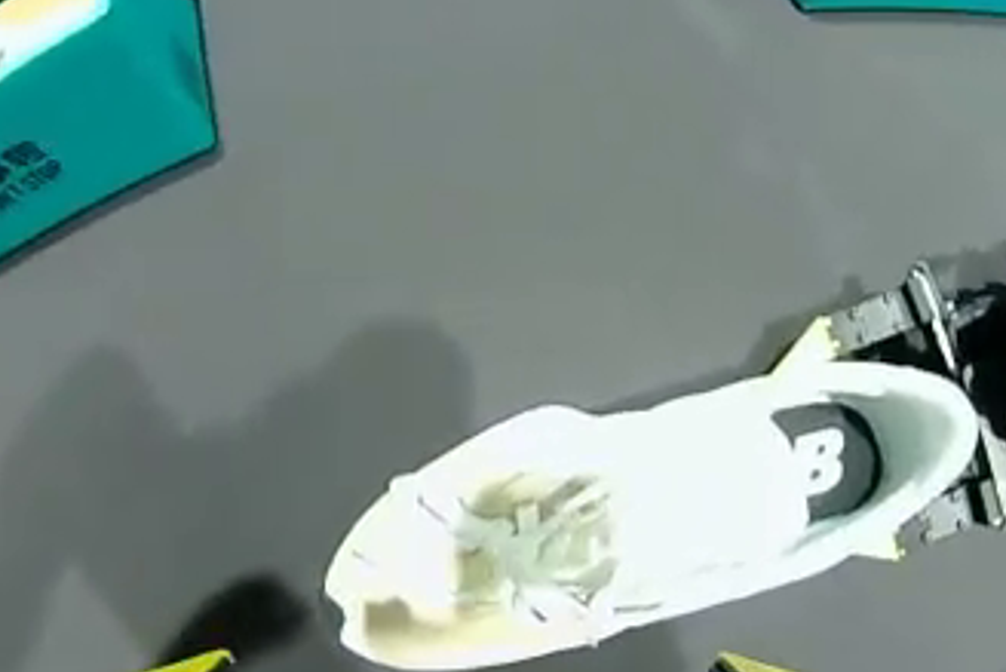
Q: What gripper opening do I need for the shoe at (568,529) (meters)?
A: 0.079 m
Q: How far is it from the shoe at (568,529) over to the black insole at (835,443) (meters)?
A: 0.147 m
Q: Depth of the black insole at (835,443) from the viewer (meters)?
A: 0.282 m
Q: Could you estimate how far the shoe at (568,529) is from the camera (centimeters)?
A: 23.3 cm
